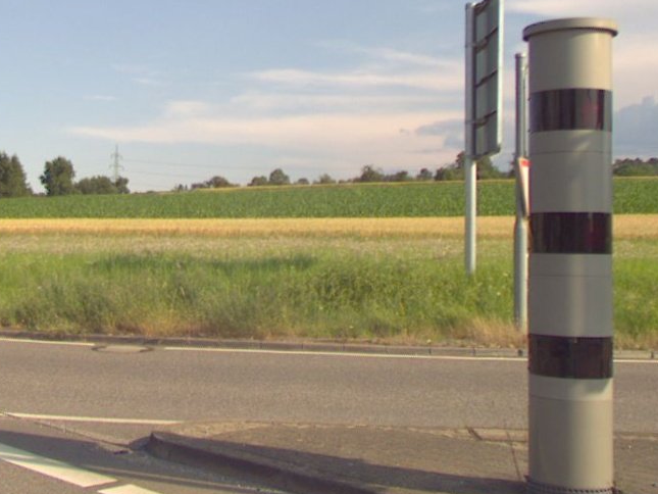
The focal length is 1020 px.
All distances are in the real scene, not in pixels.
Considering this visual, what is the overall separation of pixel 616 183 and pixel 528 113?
27.5ft

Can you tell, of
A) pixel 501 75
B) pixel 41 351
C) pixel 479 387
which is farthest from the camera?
pixel 501 75

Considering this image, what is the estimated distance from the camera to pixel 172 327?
521 inches

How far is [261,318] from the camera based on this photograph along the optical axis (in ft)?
42.9

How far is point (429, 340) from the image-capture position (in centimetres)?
1326

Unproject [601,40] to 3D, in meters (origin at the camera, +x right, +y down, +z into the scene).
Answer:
(1.30, -0.99, 5.29)

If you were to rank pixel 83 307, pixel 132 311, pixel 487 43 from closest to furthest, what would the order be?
pixel 132 311 → pixel 83 307 → pixel 487 43

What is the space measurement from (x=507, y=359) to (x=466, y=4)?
23.5 feet

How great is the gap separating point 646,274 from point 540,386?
26.5 ft

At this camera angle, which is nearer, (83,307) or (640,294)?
(83,307)

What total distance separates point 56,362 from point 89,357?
0.57 meters

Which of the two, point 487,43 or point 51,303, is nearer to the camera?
point 51,303

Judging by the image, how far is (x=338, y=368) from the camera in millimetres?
10999

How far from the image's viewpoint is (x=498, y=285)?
1623 centimetres

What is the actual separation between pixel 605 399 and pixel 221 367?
380cm

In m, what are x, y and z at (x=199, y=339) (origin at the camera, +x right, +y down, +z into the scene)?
(-1.65, 1.13, 12.86)

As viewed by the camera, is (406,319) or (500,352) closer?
(500,352)

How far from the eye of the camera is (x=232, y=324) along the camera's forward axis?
1295 cm

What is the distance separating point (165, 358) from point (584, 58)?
7198 millimetres

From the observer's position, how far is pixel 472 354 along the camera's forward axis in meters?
12.6

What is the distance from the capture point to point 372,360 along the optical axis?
11.9 meters

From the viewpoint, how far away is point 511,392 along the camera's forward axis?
382 inches

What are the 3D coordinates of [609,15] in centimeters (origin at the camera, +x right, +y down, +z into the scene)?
(134, -111, 532)
